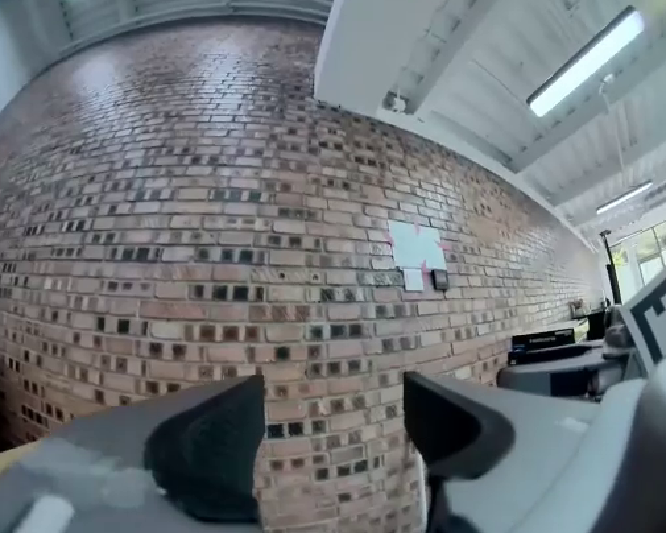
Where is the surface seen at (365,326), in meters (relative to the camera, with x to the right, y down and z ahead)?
(0.114, 0.208, 0.666)

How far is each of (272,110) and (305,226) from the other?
2.445ft

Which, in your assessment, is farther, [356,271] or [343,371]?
[356,271]

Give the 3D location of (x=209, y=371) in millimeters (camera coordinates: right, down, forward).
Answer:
(-364, 305, 485)

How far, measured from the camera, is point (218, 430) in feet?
0.159

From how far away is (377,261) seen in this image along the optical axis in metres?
0.763

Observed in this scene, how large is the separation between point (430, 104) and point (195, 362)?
6.556 ft

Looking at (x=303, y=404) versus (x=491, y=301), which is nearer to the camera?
(x=303, y=404)

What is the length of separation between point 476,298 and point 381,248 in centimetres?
57.8

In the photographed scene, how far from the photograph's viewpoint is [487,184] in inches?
51.39

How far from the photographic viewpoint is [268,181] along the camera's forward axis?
744 mm

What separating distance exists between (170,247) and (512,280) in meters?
1.763

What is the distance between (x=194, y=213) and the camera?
62.1cm

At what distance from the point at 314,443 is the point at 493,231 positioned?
150.9 centimetres

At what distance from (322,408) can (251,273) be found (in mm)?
484

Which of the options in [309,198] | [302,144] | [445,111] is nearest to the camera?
[309,198]

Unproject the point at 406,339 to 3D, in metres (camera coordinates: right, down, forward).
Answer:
(0.277, 0.272, 0.692)

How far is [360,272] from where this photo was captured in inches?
28.60

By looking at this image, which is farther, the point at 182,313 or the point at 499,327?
the point at 499,327

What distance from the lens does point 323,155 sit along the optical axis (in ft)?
2.855

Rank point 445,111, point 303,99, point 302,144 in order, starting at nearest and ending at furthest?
point 302,144
point 303,99
point 445,111

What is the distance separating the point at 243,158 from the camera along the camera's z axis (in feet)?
2.452

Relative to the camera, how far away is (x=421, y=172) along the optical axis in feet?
3.437
